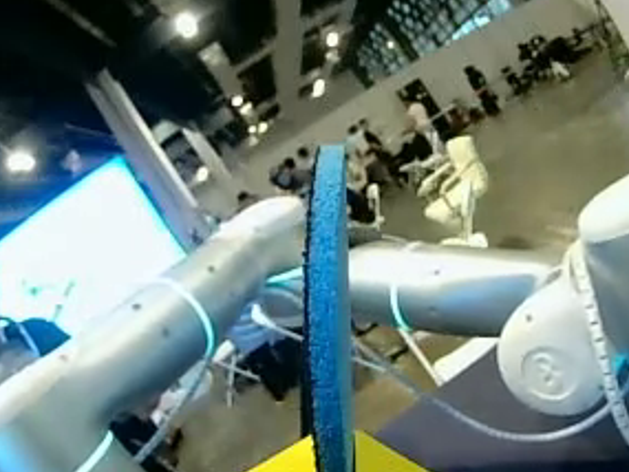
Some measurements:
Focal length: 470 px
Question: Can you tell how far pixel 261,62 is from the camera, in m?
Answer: Around 7.36 m.

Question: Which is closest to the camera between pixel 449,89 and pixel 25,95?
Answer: Pixel 25,95.

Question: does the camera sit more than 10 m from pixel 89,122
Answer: No.

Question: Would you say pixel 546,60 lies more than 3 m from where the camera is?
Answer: Yes.

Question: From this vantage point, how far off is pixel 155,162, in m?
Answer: Around 6.37 m.

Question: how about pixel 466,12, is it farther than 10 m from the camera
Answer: No.

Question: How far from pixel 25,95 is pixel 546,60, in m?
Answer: Around 7.92 m.

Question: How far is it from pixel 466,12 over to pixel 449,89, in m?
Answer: Around 1.44 m.

